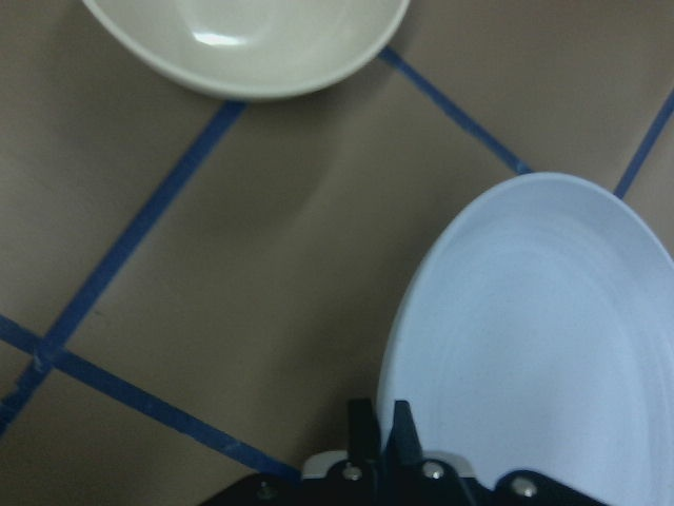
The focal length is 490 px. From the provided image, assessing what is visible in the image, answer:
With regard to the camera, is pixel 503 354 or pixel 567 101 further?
pixel 567 101

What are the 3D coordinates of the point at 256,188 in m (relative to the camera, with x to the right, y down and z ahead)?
(-0.046, -0.037, 0.269)

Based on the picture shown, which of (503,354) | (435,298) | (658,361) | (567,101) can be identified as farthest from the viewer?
(567,101)

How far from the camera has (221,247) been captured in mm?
263

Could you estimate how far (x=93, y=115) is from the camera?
243 millimetres

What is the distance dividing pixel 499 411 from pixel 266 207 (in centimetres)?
15.7

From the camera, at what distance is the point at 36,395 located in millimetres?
236

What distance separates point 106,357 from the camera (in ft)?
0.808

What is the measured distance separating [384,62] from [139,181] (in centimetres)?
15.6

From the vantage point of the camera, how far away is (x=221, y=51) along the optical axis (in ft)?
0.846

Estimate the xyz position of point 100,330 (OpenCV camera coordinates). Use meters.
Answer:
(-0.120, 0.038, 0.245)

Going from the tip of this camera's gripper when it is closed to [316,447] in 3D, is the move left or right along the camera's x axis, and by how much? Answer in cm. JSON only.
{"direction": "left", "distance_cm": 2.6}

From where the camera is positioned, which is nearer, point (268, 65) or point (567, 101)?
point (268, 65)

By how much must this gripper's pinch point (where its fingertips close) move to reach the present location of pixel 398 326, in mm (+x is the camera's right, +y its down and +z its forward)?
(8, -32, 12)

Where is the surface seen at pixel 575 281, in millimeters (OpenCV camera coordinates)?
(111, 13, 229)

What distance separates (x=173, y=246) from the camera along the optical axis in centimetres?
25.6

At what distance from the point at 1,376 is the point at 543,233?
260 mm

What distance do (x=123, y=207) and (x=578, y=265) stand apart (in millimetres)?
224

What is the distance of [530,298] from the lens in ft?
0.729

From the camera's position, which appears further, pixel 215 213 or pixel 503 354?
pixel 215 213

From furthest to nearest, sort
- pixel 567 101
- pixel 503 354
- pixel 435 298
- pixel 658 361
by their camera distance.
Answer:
pixel 567 101 → pixel 658 361 → pixel 503 354 → pixel 435 298

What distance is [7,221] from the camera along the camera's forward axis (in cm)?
23.2

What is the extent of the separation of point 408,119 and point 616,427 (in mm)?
201

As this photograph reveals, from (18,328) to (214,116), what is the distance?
0.467ft

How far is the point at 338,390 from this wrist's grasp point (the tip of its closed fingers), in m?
0.127

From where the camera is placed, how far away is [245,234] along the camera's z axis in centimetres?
26.7

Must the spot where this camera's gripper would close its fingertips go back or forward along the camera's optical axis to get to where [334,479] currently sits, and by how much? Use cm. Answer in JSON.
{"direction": "back", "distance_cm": 4.9}
